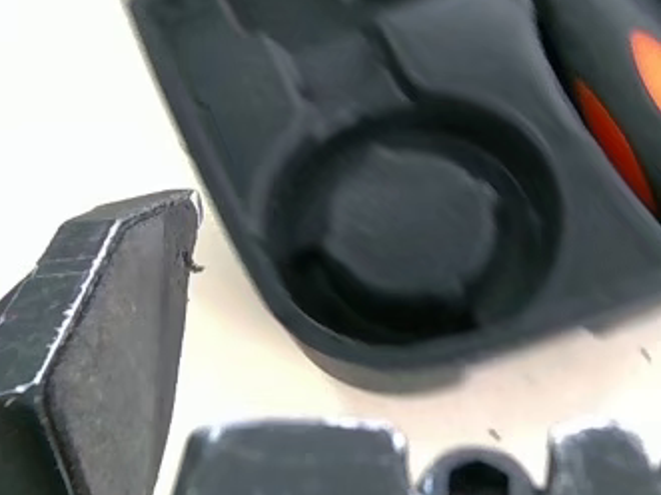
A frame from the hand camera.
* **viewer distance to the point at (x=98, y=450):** 6.8 cm
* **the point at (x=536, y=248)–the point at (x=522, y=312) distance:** 1.6 cm
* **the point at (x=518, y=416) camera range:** 15.6 cm
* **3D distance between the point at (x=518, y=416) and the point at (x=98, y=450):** 10.6 cm
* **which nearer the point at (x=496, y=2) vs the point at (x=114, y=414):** The point at (x=114, y=414)
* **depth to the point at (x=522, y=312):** 14.2 cm
